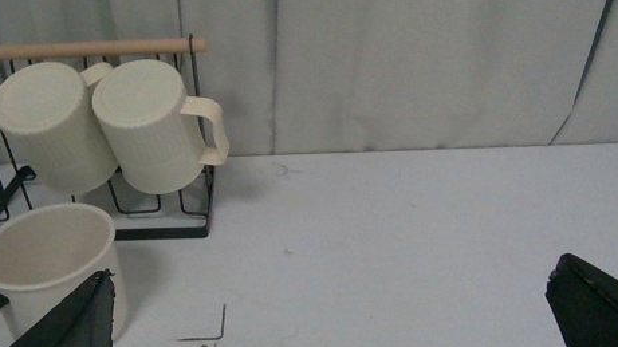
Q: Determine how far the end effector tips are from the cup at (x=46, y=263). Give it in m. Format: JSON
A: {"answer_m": 0.385}
